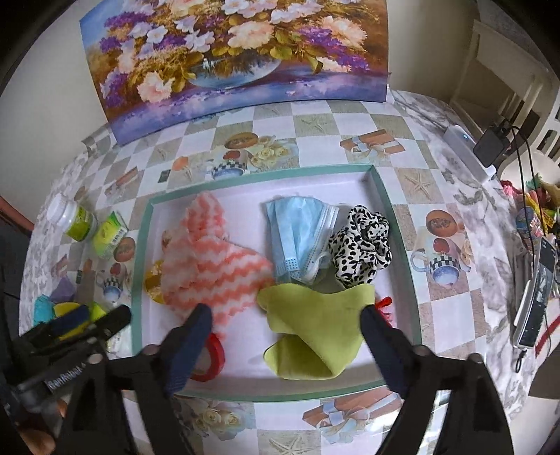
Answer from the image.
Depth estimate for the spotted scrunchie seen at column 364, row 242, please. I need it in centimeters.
19.4 cm

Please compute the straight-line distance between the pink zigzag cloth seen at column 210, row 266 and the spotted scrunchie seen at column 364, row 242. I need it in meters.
0.142 m

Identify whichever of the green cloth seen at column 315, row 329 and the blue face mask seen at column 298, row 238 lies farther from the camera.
the blue face mask

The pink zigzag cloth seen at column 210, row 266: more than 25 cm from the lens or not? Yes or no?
no

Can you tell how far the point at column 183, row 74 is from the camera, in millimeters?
266 mm

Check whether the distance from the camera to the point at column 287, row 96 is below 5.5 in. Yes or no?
no

